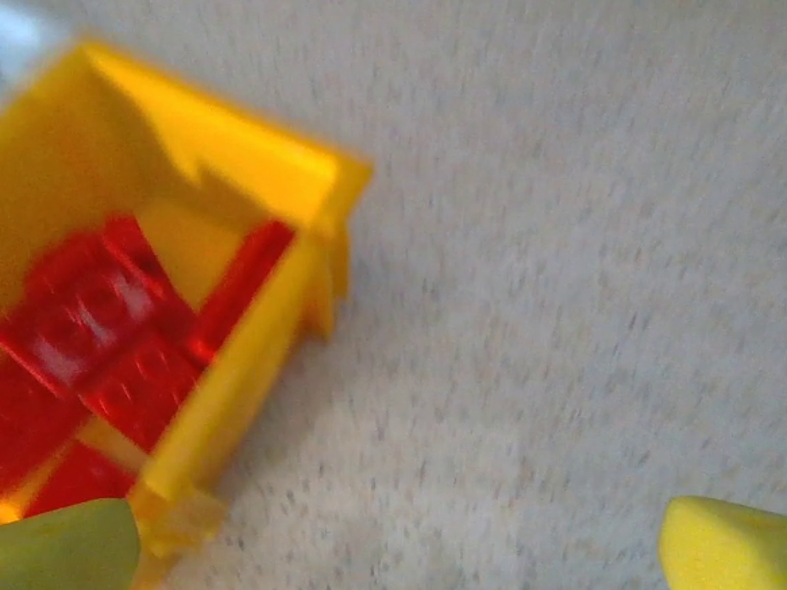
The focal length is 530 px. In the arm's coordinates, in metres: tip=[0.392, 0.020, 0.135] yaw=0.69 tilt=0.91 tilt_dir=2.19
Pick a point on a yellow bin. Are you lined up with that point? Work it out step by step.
Yellow bin: at (245, 366)
Spot straight below the gripper: (366, 557)
Error right in the image ≈ -0.038 m
Error up in the image ≈ 0.045 m
Image right, in the arm's axes = (cos(yaw), sin(yaw)) = (cos(0.69), sin(0.69)) = (0.771, 0.637)
Image up, in the arm's axes = (-sin(yaw), cos(yaw)) = (-0.637, 0.771)
Move = error right × image right + error up × image up = -0.038 × (0.771, 0.637) + 0.045 × (-0.637, 0.771) = (-0.058, 0.010) m
New position = tip + move = (0.392, 0.020) + (-0.058, 0.010) = (0.334, 0.030) m
Length of the move = √((-0.058)² + 0.010²) = 0.059 m
Lined up (within 0.02 m)? 0.059 ≥ 0.02, so no
